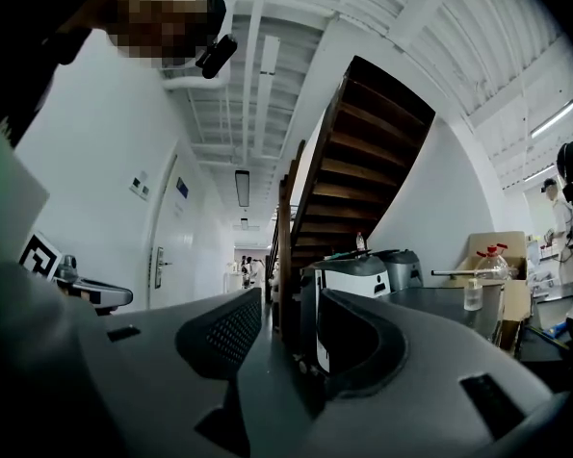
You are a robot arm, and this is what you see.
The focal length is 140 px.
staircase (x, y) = (366, 169)
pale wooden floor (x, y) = No pale wooden floor in this image.
